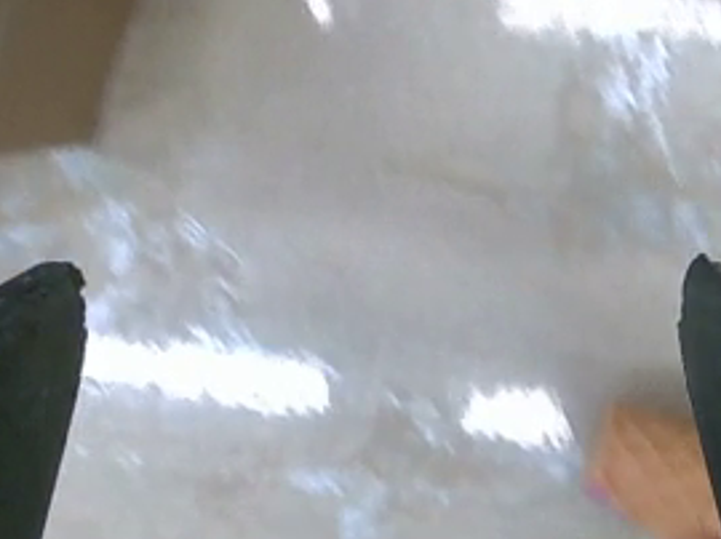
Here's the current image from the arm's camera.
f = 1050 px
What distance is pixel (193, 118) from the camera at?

Roughly 28.4 cm from the viewpoint.

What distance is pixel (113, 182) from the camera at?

Roughly 29.2 cm from the viewpoint.

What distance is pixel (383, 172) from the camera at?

Roughly 27.3 cm from the viewpoint.

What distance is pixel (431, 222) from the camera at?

Roughly 27.2 cm from the viewpoint.

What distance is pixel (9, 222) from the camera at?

Roughly 30.1 cm from the viewpoint.

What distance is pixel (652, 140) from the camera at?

Roughly 25.5 cm from the viewpoint.

